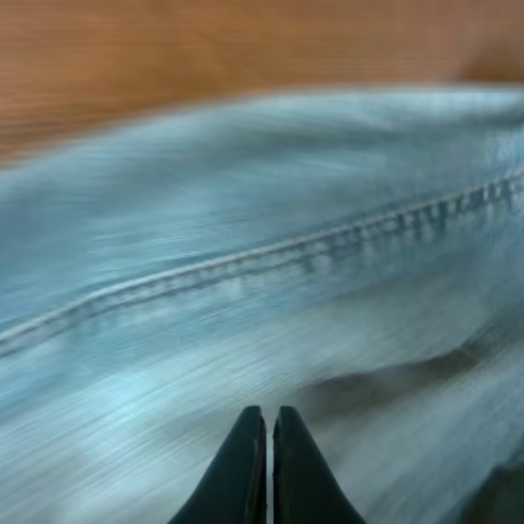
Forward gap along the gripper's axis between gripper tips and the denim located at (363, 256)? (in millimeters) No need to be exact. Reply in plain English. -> Counting only the direction the gripper points, the denim located at (363, 256) is ahead of the jaw tips by 87 mm.
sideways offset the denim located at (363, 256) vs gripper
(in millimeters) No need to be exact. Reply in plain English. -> Centering the tool tip on the denim located at (363, 256) calls for a sideways translation of 33 mm right.
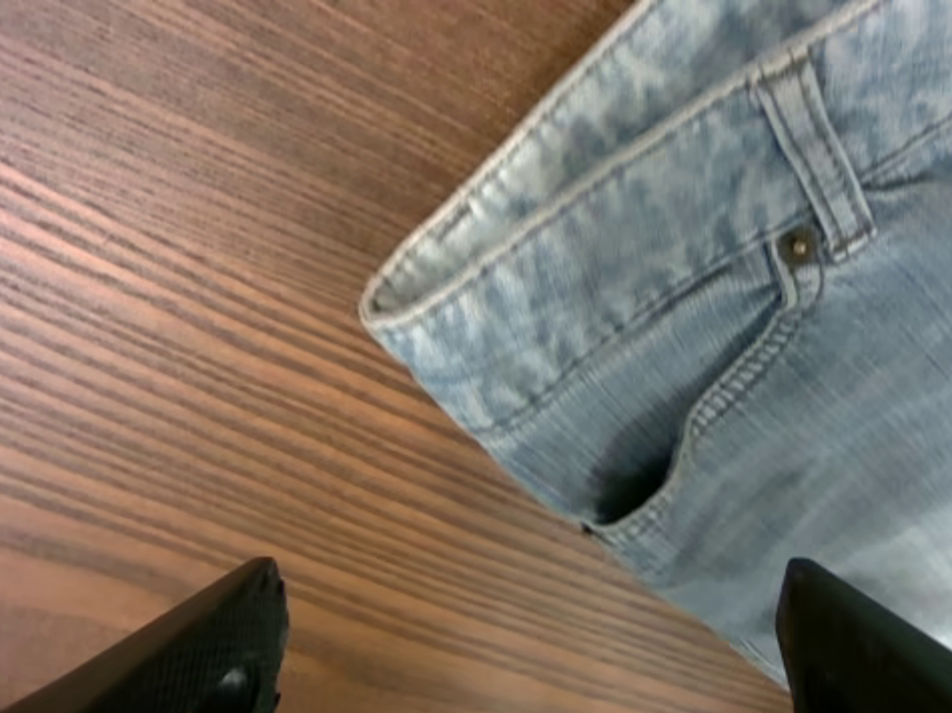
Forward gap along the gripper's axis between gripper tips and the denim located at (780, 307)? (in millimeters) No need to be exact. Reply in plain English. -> Counting only the direction the gripper points, the denim located at (780, 307) is ahead of the jaw tips by 89 mm.
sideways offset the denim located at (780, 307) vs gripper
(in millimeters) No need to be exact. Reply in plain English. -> Centering the tool tip on the denim located at (780, 307) calls for a sideways translation of 64 mm right.
